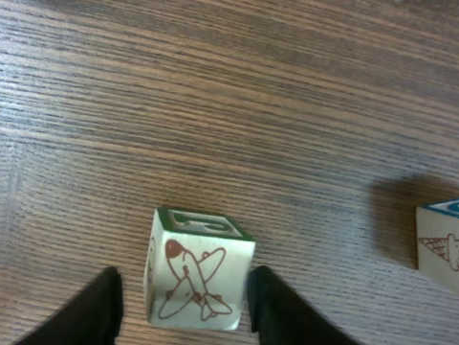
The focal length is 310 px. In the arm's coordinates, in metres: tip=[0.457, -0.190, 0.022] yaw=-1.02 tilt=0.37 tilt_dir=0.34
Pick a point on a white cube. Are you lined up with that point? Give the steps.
White cube: at (455, 221)
Where the gripper would land: (186, 283)
Gap right in the image ~ 0.099 m
Gap up in the image ~ 0.016 m
Image right, in the arm's axes = (cos(yaw), sin(yaw)) = (cos(-1.02), sin(-1.02)) = (0.523, -0.852)
Image up, in the arm's axes = (-sin(yaw), cos(yaw)) = (0.852, 0.523)
Move = gap right * image right + gap up * image up = 0.099 * (0.523, -0.852) + 0.016 * (0.852, 0.523) = (0.065, -0.076) m
Target = tip + move = (0.457, -0.190) + (0.065, -0.076) = (0.522, -0.266) m
Distance to move = sqrt(0.065**2 + (-0.076)**2) = 0.100 m
Lined up (within 0.02 m)? 0.100 >= 0.02, so no
